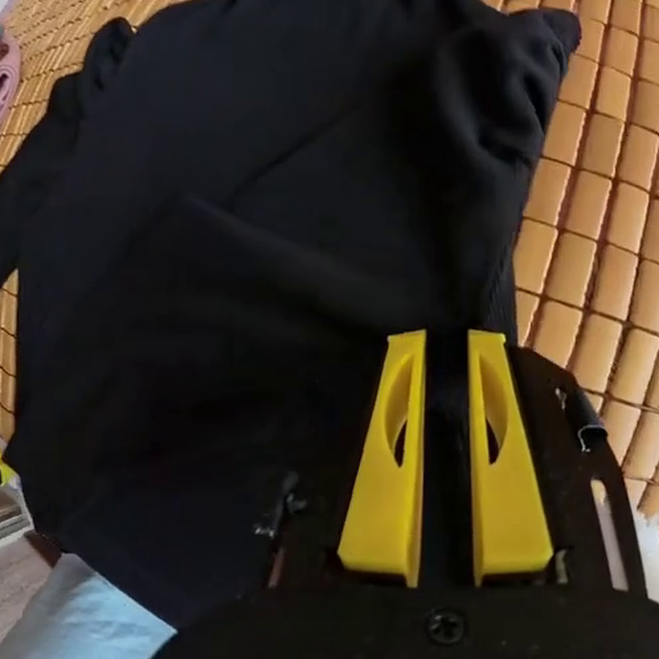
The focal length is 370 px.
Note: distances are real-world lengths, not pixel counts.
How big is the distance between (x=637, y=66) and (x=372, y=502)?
0.24 metres

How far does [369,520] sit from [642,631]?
51 millimetres

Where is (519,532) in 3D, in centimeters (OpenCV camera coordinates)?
(3.2, 3.7, 5.4)

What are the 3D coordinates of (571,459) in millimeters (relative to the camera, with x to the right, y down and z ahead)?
(48, 28, 62)

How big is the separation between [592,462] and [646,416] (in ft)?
0.35

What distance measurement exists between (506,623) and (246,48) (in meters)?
0.28

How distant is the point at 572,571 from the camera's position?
0.04 m

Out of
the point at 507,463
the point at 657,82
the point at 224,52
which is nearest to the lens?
the point at 507,463

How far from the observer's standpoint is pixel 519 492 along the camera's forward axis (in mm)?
60

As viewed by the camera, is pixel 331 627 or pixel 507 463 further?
pixel 507 463

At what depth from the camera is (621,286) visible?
0.422 ft

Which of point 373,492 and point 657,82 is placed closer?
point 373,492

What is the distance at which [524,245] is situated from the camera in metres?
0.15

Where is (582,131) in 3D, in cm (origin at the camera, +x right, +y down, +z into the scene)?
(11.7, -10.1, 13.6)

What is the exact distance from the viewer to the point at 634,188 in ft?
0.41

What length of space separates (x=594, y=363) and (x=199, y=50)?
0.30 m

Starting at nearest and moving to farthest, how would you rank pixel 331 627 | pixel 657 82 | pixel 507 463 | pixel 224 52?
1. pixel 331 627
2. pixel 507 463
3. pixel 657 82
4. pixel 224 52

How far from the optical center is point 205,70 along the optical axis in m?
0.20

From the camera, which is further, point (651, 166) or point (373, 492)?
point (651, 166)

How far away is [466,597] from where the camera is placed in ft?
0.14

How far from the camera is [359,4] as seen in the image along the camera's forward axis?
171 millimetres

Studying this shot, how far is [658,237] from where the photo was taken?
12.2 centimetres

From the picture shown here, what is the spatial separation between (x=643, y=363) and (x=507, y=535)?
0.13 meters
